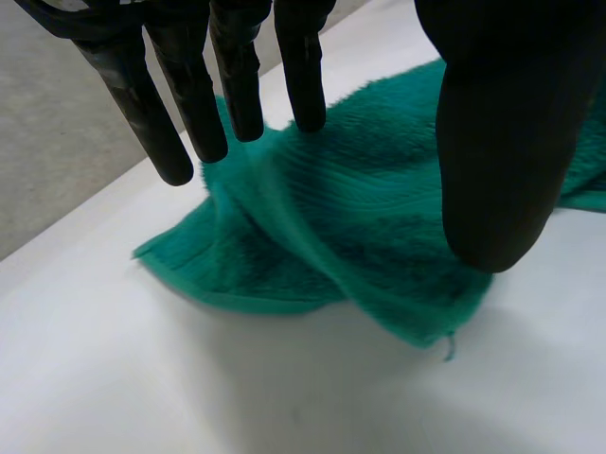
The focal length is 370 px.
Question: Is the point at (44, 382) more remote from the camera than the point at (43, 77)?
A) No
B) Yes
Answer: A) No

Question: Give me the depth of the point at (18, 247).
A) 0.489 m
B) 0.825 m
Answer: A) 0.489 m

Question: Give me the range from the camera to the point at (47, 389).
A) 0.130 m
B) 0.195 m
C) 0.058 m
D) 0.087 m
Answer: B) 0.195 m

